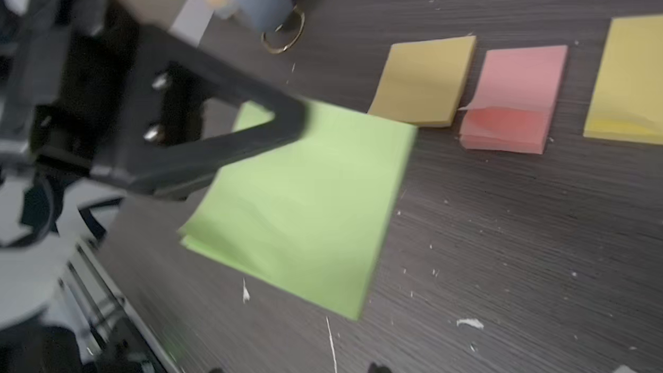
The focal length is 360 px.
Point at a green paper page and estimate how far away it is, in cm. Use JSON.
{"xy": [292, 216], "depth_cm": 14.3}
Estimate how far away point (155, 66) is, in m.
0.148
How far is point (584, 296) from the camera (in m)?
0.203
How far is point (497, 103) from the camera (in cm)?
25.6
